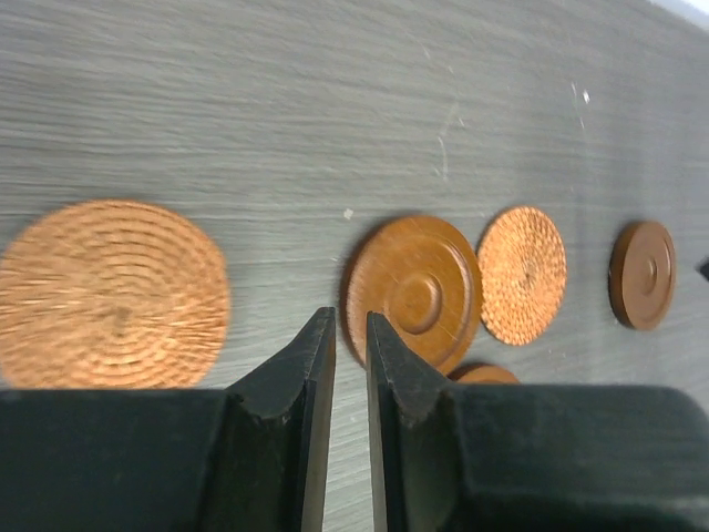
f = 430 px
Of the surface at (315, 62) and the surface at (389, 402), nearest the camera position is the surface at (389, 402).
Of the surface at (671, 358) and the surface at (161, 36), nearest the camera position is the surface at (161, 36).
Of the surface at (650, 126) and the surface at (225, 511), nearest the camera position is the surface at (225, 511).
distance from the surface at (315, 62) to the surface at (161, 36) is roughly 8 centimeters
The distance from the camera to the surface at (490, 217) is 32 centimeters.
The distance from the surface at (490, 217) to the surface at (389, 402) is 27 centimeters.
